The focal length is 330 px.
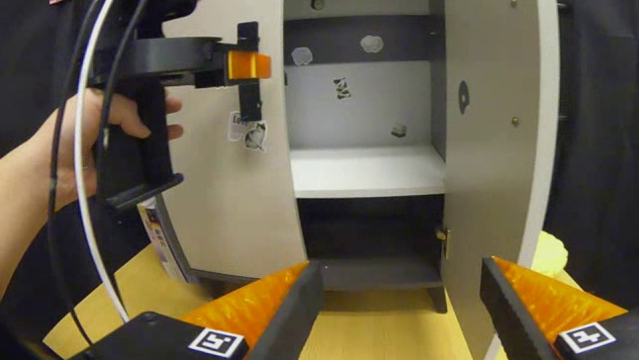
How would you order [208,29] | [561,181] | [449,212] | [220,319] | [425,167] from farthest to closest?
[561,181] → [425,167] → [449,212] → [208,29] → [220,319]

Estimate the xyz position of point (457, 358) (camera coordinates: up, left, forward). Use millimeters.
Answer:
(-373, -206, 440)

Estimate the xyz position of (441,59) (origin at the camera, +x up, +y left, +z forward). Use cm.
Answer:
(23.6, -20.8, 48.3)

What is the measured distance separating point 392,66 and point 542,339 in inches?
25.48

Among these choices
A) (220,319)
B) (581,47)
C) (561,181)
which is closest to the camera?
(220,319)

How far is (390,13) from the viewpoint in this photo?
57.2 cm

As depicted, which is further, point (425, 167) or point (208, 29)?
point (425, 167)

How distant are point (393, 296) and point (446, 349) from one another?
192mm

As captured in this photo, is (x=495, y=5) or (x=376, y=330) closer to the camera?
(x=495, y=5)

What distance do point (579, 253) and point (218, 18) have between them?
1280 millimetres

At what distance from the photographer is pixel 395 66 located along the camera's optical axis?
61.5 centimetres

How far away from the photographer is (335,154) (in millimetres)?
656

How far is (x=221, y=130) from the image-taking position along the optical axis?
1.400ft

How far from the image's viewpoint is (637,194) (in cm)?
58.6

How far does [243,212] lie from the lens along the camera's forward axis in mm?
480

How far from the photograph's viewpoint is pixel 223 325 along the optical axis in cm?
10.1

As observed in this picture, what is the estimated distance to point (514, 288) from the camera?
0.344 feet

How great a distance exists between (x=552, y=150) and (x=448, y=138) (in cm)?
24.7

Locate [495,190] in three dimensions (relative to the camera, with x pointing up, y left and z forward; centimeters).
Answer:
(-1.6, -15.5, 25.3)

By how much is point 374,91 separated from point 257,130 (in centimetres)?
32.9

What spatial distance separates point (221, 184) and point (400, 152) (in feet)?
1.188

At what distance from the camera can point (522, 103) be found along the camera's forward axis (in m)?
0.181

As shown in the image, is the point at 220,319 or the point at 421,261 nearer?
the point at 220,319
